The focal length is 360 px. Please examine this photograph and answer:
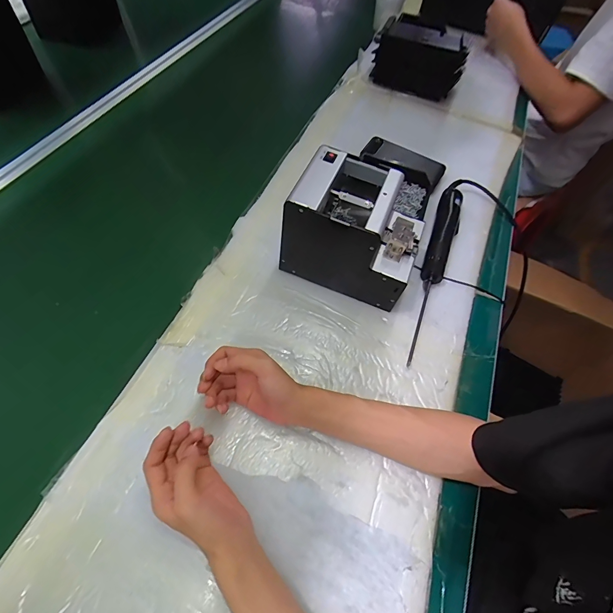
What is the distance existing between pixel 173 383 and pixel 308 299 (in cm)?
21.4

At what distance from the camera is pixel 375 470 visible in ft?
1.36

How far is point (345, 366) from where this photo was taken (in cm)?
47.7

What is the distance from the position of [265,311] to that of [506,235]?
448mm

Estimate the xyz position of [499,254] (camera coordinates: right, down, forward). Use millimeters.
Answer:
(320, -87, 594)

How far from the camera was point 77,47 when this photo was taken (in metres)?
0.95

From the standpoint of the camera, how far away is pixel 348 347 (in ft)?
1.62

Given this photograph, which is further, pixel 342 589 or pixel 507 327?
pixel 507 327

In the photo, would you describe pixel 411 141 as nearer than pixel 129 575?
No

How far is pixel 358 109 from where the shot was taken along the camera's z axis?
87.0 centimetres

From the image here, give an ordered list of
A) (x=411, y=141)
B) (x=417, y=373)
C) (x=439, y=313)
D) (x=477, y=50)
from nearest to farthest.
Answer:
(x=417, y=373), (x=439, y=313), (x=411, y=141), (x=477, y=50)

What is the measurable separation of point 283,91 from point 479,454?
164.0 cm

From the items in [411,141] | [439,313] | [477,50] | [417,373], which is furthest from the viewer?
[477,50]

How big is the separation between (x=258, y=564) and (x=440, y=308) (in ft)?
1.31

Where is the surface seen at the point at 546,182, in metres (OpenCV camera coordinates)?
(0.744, -0.386, 1.113)

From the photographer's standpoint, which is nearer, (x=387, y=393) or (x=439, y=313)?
(x=387, y=393)

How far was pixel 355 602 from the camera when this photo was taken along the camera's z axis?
0.35 m

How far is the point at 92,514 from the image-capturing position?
1.189ft

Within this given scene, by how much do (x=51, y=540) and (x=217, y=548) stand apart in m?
0.17

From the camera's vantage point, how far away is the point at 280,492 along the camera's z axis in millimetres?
393

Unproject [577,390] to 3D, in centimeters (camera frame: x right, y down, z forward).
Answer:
(84.8, 26.2, 112.0)

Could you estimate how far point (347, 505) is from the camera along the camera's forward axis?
393 mm

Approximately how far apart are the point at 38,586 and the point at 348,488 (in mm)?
309
